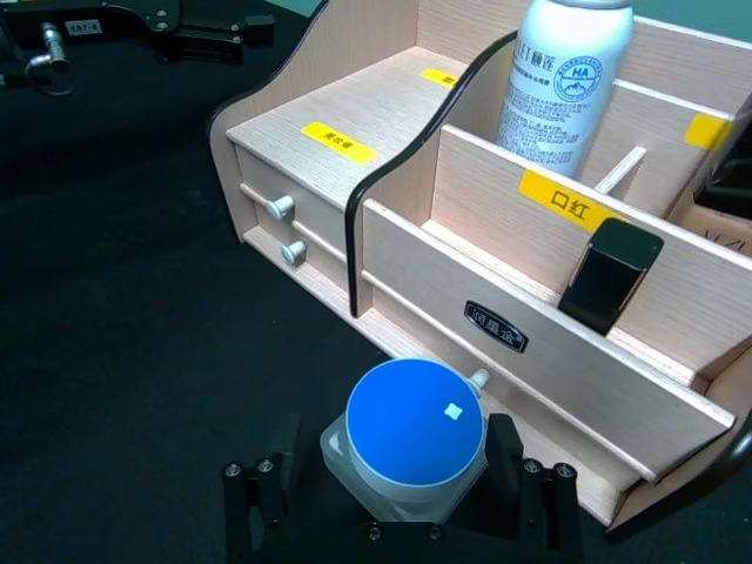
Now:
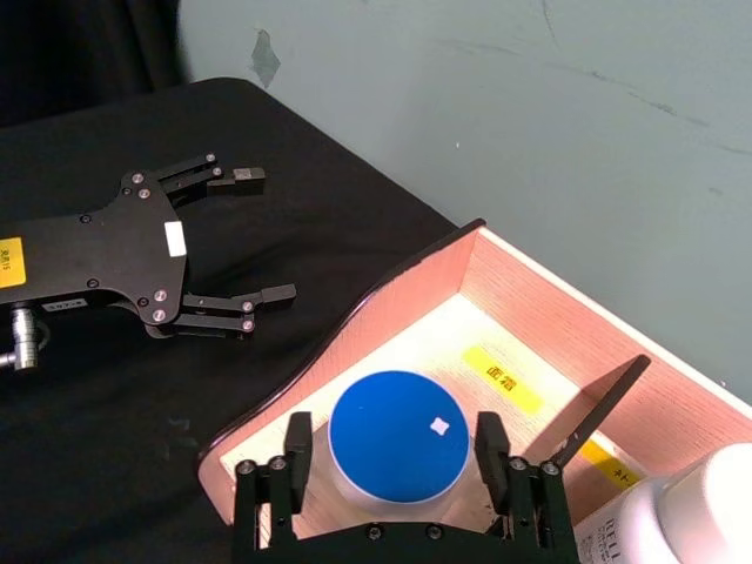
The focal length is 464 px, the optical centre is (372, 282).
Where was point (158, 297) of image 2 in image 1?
[159, 14]
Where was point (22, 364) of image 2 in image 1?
[55, 58]
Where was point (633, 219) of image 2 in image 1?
out of view
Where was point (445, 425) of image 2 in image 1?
moved
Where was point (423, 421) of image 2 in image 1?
moved
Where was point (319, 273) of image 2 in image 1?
hidden
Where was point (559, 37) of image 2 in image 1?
out of view
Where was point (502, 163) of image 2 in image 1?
out of view
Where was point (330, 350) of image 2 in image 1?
[307, 49]
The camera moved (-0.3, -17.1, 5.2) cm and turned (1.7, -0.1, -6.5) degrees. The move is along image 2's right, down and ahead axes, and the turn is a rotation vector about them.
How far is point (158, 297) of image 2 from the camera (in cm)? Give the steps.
Same point in image 1: (159, 14)
Lens distortion: small
With the camera's turn undone = (159, 14) rotated by (-1.7, 0.1, 6.5) degrees = (194, 10)
Parallax in y = 10 − 297 = -287 px
Pixels from centre = 10 − 282 = -272 px
Depth = (focal length × move down − pixels from centre × move ahead) ÷ parallax = (464 × (-17.1) − (-272) × 5.2) ÷ (-287) = (-7934.4 − (-1414.4)) ÷ (-287) = -6520 ÷ (-287) = 22.7 cm
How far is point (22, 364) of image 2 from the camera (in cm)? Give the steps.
Same point in image 1: (55, 58)
Lens distortion: small
With the camera's turn undone = (55, 58) rotated by (-1.7, 0.1, 6.5) degrees = (87, 41)
Parallax in y = 41 − 364 = -323 px
Pixels from centre = 41 − 282 = -241 px
Depth = (focal length × move down − pixels from centre × move ahead) ÷ parallax = (464 × (-17.1) − (-241) × 5.2) ÷ (-323) = (-7934.4 − (-1253.2)) ÷ (-323) = -6681.2 ÷ (-323) = 20.7 cm
